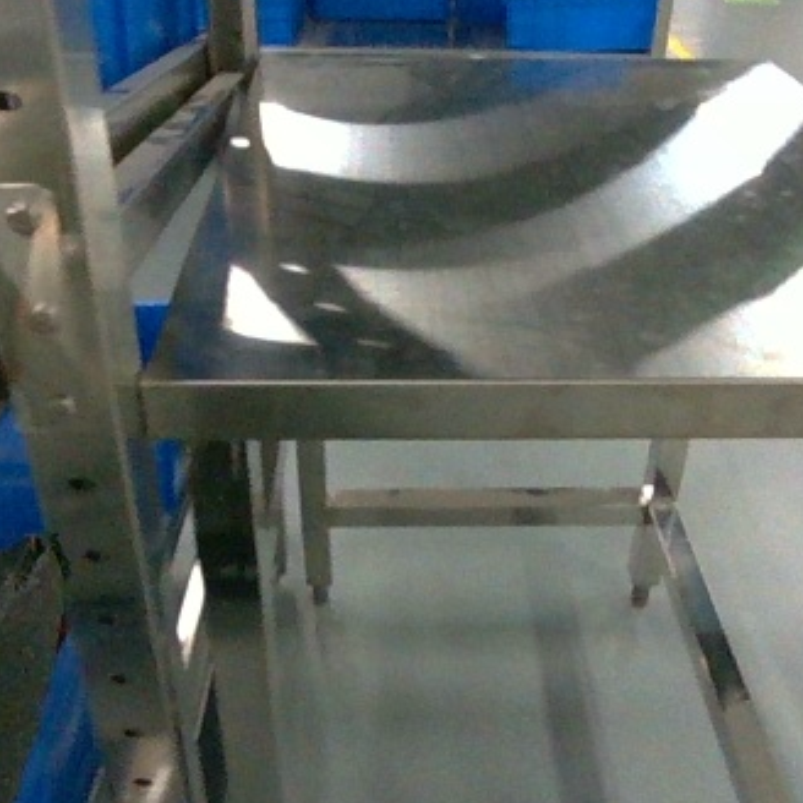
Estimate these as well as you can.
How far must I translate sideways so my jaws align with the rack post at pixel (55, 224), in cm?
13.9 cm to the left, roughly.
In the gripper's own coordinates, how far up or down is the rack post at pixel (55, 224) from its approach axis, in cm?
Move the gripper 8.9 cm down.
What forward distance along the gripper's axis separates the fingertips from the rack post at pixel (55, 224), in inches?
Approx. 11.6 in.
